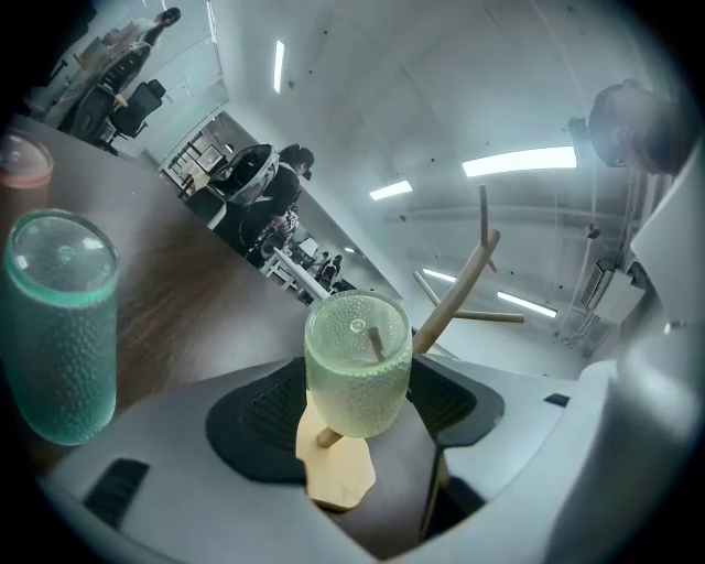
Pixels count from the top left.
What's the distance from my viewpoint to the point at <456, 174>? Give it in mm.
2411 millimeters
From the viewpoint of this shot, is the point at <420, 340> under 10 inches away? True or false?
true
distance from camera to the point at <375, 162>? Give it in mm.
3513 millimeters
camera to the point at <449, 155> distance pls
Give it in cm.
221.5 centimeters
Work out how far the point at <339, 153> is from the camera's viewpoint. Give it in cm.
379.2 centimeters
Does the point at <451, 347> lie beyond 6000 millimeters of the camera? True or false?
false
